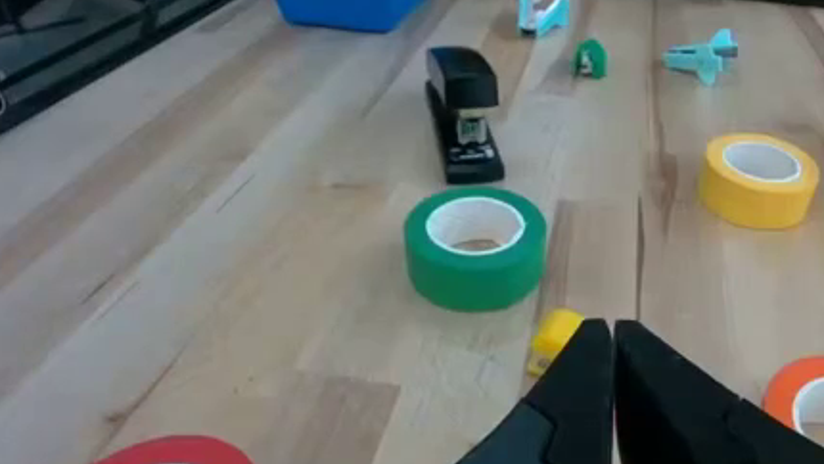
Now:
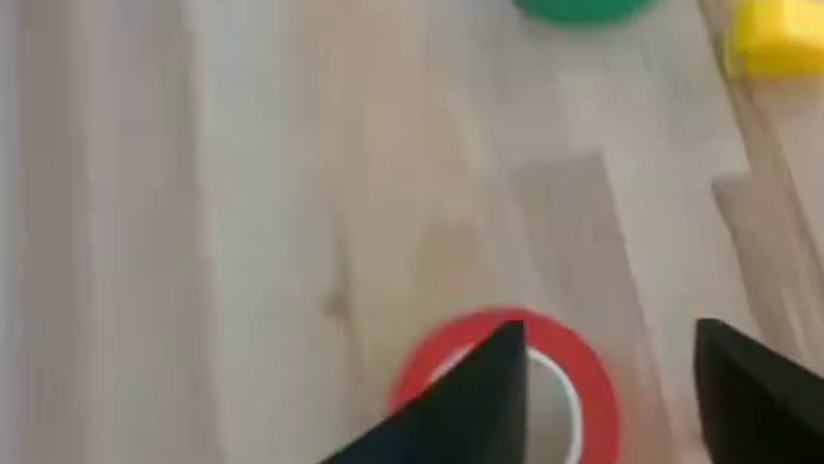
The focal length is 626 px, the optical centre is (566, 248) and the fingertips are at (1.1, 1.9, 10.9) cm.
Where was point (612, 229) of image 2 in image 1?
[373, 439]
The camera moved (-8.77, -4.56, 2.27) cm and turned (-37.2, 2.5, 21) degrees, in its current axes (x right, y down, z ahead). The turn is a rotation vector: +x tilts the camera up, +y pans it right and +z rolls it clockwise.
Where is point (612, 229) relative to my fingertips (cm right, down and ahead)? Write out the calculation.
In image 1: (373, 439)
Lens distortion: small
Corrected for the turn = (373, 439) rotated by (37.2, -2.5, -21) degrees = (351, 91)
Parallax in x = 351 - 612 = -261 px
Pixels from centre = 351 - 566 = -215 px
Depth = (focal length * move right - pixels from centre * move ahead) / parallax = (626 * (-8.77) - (-215) * 2.27) / (-261) = (-5490.02 - (-488.05)) / (-261) = -5001.97 / (-261) = 19.2 cm
Right of the camera = (x - centre x) * depth / focal length = (612 - 566) * 19.2 / 626 = 1.4 cm
Down from the camera = (y - centre y) * depth / focal length = (229 - 248) * 19.2 / 626 = -0.6 cm
Offset = (right, down, depth) - fingertips = (1.4, -0.6, 19.2) - (1.1, 1.9, 10.9) = (0.3, -2.5, 8.3) cm
Would closing now pinch that exact spot? no
